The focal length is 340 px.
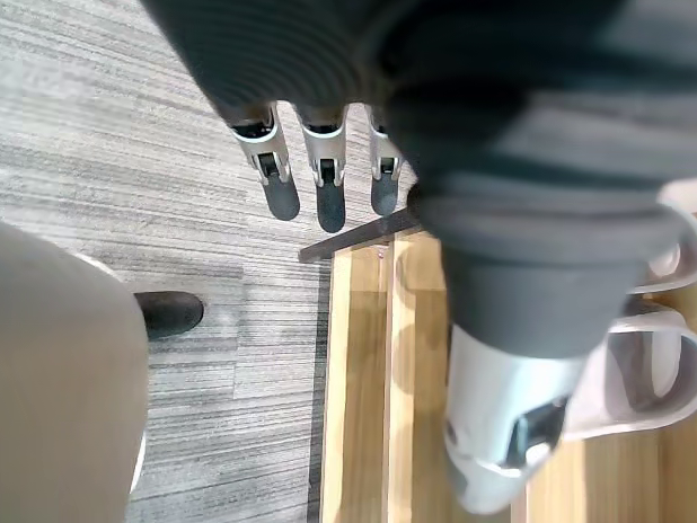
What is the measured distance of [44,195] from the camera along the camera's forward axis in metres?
0.46

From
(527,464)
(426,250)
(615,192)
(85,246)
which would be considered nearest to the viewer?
(615,192)

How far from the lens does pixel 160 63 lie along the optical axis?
21.10 inches

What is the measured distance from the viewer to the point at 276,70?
63 mm

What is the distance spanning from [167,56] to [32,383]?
57.5 centimetres

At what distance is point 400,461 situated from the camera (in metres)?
0.37

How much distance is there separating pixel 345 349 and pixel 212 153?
15.00 inches

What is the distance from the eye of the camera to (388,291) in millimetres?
399

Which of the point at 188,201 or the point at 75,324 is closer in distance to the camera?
the point at 75,324

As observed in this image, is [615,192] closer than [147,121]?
Yes

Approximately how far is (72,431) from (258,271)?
0.44 m

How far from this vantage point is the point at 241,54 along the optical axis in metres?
0.06

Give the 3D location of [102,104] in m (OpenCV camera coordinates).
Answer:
(-0.351, -0.224, 0.498)

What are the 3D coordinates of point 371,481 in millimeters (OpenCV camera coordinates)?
(36, 343, 523)

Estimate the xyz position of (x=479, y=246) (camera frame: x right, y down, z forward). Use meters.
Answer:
(0.018, -0.002, 0.047)

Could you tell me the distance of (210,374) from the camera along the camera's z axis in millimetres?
529

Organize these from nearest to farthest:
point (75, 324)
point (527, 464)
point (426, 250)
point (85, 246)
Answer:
point (527, 464), point (75, 324), point (426, 250), point (85, 246)

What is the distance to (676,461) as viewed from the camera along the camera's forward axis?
0.31m

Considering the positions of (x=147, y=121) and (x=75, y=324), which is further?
(x=147, y=121)

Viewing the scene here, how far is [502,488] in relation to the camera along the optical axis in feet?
0.26

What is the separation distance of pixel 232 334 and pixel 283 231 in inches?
7.58

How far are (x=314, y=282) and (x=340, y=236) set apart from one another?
0.17m

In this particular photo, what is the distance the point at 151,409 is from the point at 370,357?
1.070ft
